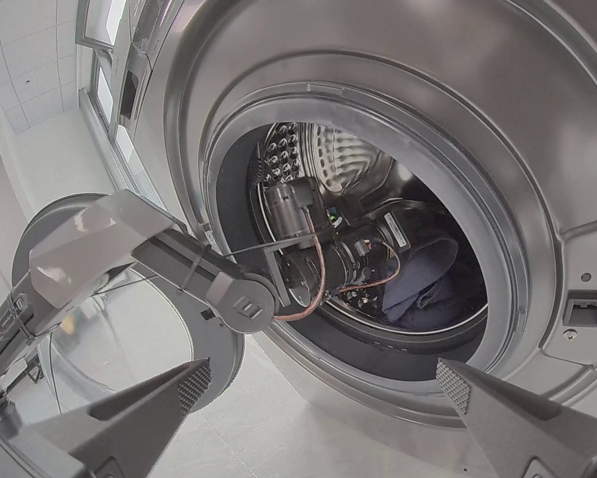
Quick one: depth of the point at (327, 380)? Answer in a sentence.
The camera is 35.4cm from the point at (327, 380).
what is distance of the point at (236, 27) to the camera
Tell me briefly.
Roughly 12.1cm.
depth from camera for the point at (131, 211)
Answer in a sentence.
That's 20.6cm.
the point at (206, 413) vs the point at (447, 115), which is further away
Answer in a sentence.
The point at (206, 413) is farther.
